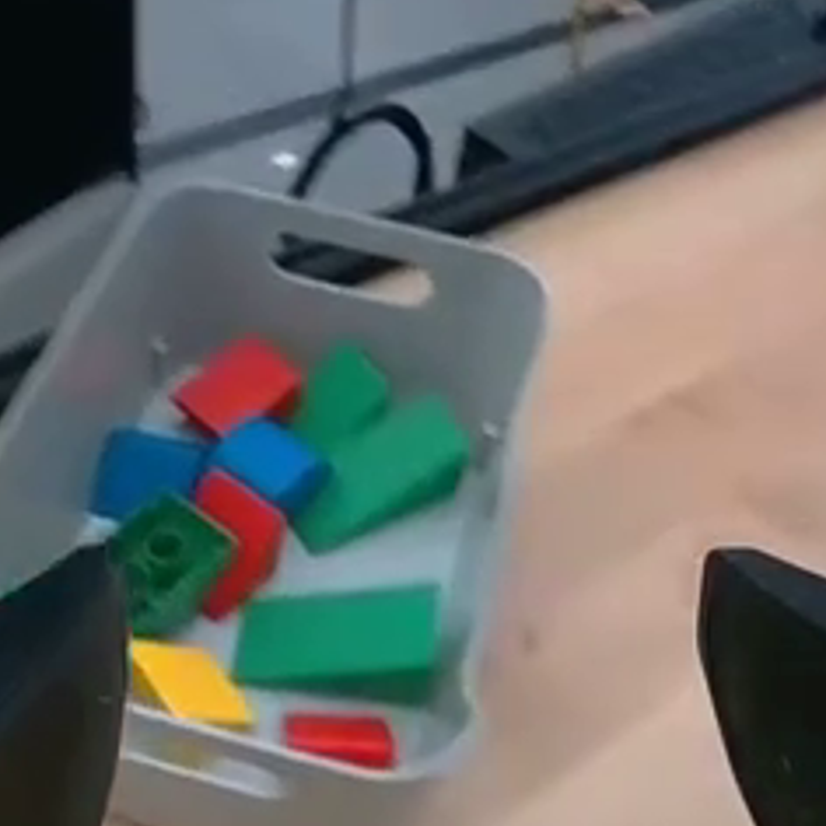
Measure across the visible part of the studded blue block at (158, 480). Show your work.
Physical size ~ 3.3 cm
Edge pixels: (99, 468), (192, 488)
Size in the image = sqrt((192 - 99)**2 + (488 - 468)**2) = 95 px
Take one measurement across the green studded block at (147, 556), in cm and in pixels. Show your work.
Physical size ~ 3.5 cm
Edge pixels: (116, 532), (201, 599)
Size in the image = sqrt((201 - 116)**2 + (599 - 532)**2) = 108 px
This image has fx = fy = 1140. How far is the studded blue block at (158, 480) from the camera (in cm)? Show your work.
Distance = focal length * physical size / size in the image = 1140 * 3.3 / 95 = 39.6 cm
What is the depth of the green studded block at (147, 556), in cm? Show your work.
Distance = focal length * physical size / size in the image = 1140 * 3.5 / 108 = 36.9 cm
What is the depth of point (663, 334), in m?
0.48
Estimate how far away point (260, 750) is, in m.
0.26
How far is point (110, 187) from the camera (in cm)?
188.3
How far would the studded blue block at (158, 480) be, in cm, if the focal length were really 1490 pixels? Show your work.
Distance = focal length * physical size / size in the image = 1490 * 3.3 / 95 = 51.8 cm
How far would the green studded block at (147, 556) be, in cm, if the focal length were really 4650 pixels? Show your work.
Distance = focal length * physical size / size in the image = 4650 * 3.5 / 108 = 150.7 cm
